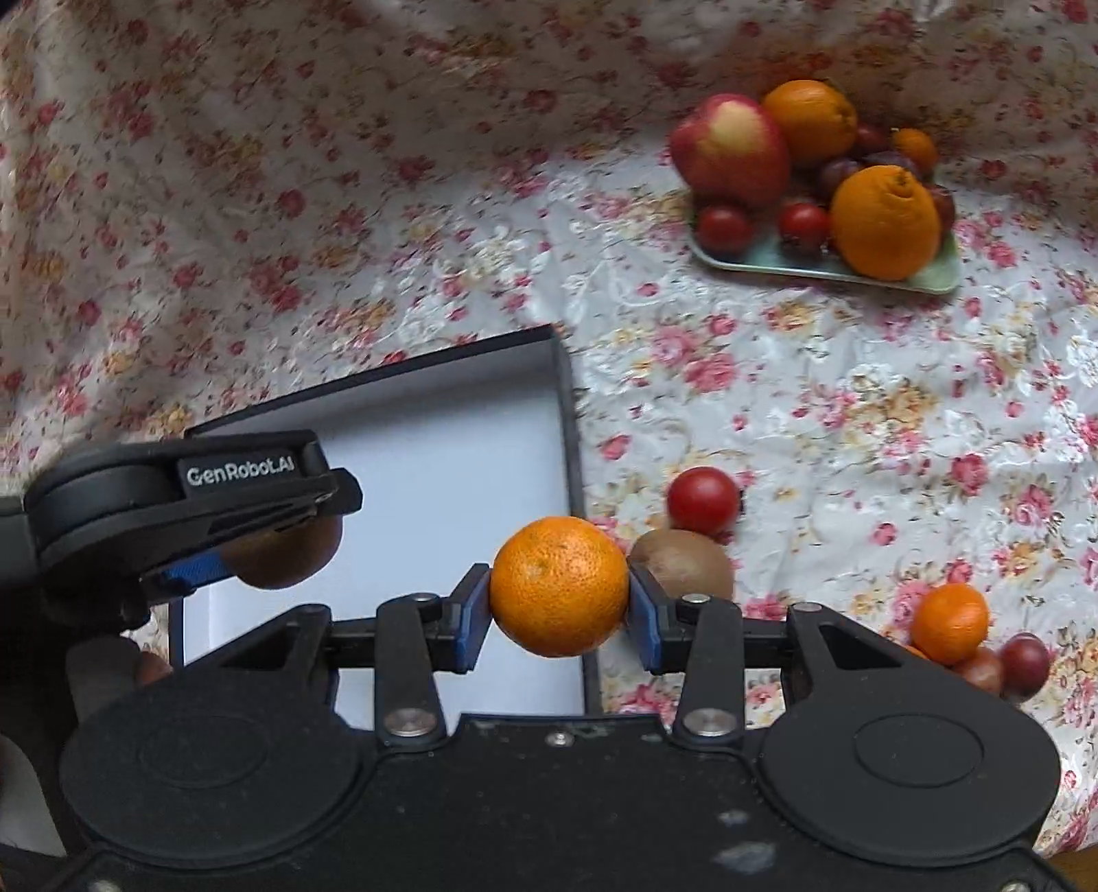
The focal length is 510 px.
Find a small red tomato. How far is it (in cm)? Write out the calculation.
Position in the image: (704, 499)
Edge pixels: (667, 489), (740, 511)
Size in the image = √((740 − 667)² + (511 − 489)²) = 76 px
True size ≈ 3.6 cm
Depth = focal length × true size / size in the image = 510 × 3.6 / 76 = 24.2 cm
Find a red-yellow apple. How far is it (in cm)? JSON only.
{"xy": [729, 150], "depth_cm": 24.2}
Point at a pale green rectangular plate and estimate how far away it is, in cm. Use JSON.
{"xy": [769, 261], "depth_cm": 28.0}
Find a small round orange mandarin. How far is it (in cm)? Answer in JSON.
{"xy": [558, 595], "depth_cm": 10.8}
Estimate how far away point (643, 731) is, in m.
0.055
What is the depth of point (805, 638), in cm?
7.5
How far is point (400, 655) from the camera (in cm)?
7.1
